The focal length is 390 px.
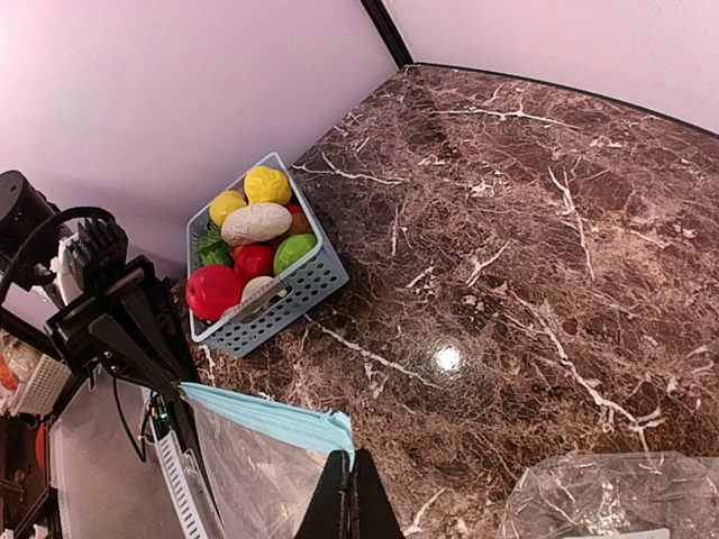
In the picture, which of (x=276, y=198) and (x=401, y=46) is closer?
(x=276, y=198)

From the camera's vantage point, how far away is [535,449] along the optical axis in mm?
276

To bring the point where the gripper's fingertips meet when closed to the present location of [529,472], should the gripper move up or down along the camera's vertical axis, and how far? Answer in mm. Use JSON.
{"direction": "down", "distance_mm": 116}

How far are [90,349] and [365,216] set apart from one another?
0.40m

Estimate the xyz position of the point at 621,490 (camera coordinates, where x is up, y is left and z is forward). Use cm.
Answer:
(-17.4, -21.7, 21.7)

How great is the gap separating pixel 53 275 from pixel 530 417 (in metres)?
0.42

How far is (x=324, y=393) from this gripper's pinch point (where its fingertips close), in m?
0.34

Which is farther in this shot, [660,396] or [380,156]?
[380,156]

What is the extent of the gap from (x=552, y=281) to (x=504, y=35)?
0.44 metres

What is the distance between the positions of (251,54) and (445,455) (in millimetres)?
715

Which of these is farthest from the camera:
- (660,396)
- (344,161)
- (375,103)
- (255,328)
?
(375,103)

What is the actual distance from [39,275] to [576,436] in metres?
0.47

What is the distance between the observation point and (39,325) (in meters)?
0.63

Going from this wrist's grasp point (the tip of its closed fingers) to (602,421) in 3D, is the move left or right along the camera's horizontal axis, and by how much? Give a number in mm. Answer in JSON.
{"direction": "right", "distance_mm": 213}

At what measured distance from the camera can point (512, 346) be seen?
339 millimetres

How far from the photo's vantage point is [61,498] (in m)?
0.54

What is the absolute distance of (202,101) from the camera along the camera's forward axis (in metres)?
0.63

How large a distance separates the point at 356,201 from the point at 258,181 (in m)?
0.15

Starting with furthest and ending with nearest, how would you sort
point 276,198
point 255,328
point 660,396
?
1. point 276,198
2. point 255,328
3. point 660,396

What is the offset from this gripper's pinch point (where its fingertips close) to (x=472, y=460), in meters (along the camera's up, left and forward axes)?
(-0.116, -0.108, 0.205)

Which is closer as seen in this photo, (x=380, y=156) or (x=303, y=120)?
(x=380, y=156)

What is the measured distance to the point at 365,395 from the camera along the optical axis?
1.277 feet

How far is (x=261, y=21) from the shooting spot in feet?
2.02

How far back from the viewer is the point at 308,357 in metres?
0.46

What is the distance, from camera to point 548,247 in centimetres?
37.4

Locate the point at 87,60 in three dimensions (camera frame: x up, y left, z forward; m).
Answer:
(0.356, 0.443, 0.479)

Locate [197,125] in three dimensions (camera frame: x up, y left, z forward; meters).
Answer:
(0.270, 0.283, 0.645)
